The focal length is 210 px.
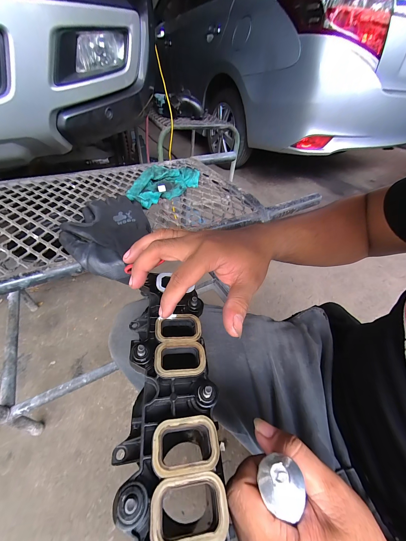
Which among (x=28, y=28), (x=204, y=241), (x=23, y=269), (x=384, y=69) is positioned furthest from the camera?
(x=384, y=69)

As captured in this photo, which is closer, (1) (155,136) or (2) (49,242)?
(2) (49,242)

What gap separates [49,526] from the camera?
0.460 metres

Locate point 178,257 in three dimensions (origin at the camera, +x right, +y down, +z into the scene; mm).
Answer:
(-26, -14, 221)

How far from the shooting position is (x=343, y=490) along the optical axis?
14.6 centimetres

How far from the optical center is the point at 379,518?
0.209 m

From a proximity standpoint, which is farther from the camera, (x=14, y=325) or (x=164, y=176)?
(x=14, y=325)

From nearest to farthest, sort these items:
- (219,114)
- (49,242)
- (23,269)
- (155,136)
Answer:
(23,269) → (49,242) → (219,114) → (155,136)

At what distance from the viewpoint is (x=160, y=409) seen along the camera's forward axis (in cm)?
18.7

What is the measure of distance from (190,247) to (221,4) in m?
2.029

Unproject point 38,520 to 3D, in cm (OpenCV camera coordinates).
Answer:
(-36.0, 54.8, 46.4)

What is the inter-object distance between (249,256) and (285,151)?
4.695 feet

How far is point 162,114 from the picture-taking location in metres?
1.131

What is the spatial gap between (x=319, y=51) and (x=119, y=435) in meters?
1.908

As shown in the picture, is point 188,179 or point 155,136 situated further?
point 155,136

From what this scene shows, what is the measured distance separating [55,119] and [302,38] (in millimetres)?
1262

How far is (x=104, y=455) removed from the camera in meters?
0.565

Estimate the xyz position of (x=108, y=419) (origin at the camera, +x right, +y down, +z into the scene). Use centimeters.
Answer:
(-26.4, 41.6, 59.3)

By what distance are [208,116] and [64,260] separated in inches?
47.65

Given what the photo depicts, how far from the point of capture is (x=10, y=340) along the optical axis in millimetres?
575

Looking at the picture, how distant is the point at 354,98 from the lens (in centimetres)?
112.2

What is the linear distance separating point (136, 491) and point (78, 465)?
0.575m

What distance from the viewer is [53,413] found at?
0.597 meters
